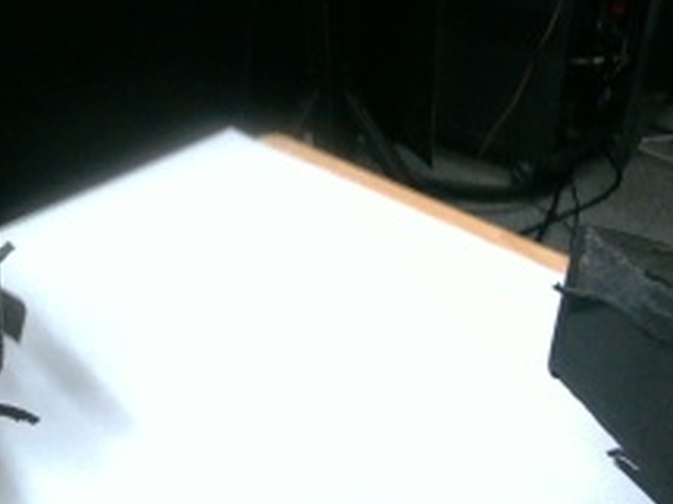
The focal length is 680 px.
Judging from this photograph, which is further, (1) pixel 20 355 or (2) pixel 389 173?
(2) pixel 389 173

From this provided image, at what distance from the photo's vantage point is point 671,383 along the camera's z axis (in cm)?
8.5

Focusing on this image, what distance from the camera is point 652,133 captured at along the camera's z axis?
2.105 meters

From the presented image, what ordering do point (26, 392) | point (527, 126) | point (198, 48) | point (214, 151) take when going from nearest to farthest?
point (26, 392), point (214, 151), point (198, 48), point (527, 126)

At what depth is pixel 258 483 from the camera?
0.390m

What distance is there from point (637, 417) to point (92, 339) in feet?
1.490

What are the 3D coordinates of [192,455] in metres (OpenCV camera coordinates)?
(-0.087, 0.123, 0.404)

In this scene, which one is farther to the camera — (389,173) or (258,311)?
(389,173)

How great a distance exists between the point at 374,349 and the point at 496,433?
3.81 inches

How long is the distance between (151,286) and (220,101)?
114.2cm

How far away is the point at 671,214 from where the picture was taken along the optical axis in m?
1.766

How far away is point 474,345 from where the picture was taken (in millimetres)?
485

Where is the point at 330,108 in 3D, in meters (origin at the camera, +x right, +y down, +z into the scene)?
(-0.022, -0.365, 1.736)

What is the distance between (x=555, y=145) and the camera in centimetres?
177.0

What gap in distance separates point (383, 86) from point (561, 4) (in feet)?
1.395

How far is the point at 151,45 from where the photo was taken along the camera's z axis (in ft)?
4.530

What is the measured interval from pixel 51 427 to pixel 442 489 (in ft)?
0.792

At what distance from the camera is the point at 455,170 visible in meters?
1.866

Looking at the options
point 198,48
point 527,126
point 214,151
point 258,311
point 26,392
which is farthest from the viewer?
point 527,126

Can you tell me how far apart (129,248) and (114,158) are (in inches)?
35.60

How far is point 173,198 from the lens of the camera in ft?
2.130

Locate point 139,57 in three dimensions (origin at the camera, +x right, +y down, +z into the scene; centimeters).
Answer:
(-41.2, -40.8, 136.6)

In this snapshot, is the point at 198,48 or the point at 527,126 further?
the point at 527,126
